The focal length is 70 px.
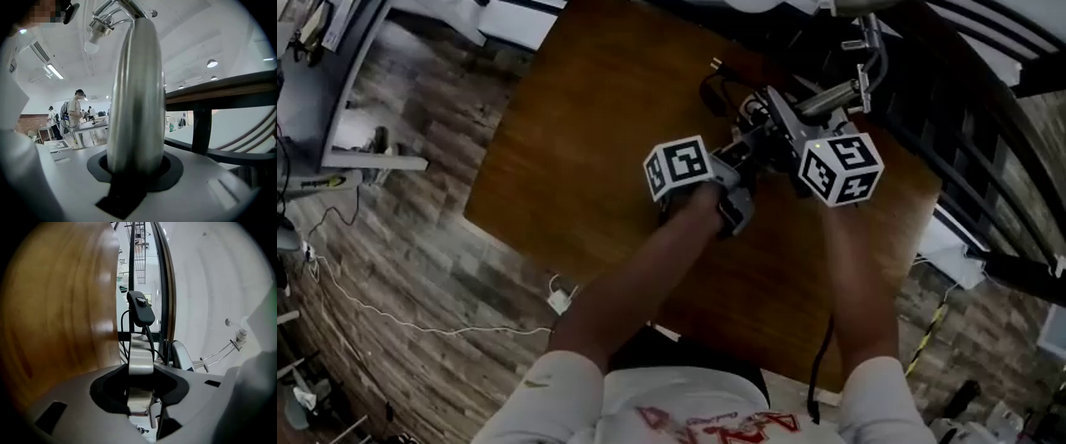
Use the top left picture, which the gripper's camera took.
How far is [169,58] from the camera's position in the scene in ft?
9.86

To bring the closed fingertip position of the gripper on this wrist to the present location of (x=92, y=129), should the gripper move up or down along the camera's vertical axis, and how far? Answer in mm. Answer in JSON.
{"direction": "down", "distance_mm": 306}

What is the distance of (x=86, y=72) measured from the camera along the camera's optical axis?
285.3cm

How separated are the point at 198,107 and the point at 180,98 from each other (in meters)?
0.06

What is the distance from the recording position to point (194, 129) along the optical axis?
0.17 m

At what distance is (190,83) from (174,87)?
4.880 feet

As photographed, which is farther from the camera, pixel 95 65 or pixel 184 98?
pixel 95 65

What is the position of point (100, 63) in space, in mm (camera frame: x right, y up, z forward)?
(-1948, 2425, 2735)

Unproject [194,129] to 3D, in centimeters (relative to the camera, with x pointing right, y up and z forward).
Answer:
(18.9, -6.4, 17.4)

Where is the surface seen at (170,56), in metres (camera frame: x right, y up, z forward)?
(1.848, 2.972, 2.866)

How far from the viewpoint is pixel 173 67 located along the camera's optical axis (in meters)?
3.74

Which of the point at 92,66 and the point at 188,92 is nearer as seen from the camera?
the point at 188,92

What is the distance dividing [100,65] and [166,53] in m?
3.58

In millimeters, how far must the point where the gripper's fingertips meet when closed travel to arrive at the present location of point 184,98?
192

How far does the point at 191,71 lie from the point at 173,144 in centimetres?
603.2

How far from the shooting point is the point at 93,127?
1.07 meters

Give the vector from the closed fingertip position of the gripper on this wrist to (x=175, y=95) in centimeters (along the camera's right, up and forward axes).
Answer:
(13.7, 10.2, 9.9)

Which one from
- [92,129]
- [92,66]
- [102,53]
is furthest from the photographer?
[92,66]

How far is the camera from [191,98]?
15.9 centimetres

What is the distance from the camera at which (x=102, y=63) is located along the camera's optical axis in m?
2.77

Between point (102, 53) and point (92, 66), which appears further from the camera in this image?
point (92, 66)

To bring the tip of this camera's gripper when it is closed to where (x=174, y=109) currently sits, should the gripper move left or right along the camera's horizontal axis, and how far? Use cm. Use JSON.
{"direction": "right", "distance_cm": 14.7}

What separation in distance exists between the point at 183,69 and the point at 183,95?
548.8cm

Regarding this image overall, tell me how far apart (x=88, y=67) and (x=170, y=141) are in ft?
13.92

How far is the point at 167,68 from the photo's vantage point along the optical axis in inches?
154.39

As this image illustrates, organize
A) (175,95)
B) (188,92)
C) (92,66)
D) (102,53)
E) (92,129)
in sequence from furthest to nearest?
(92,66) → (102,53) → (92,129) → (175,95) → (188,92)

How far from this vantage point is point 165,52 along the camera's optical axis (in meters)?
2.57
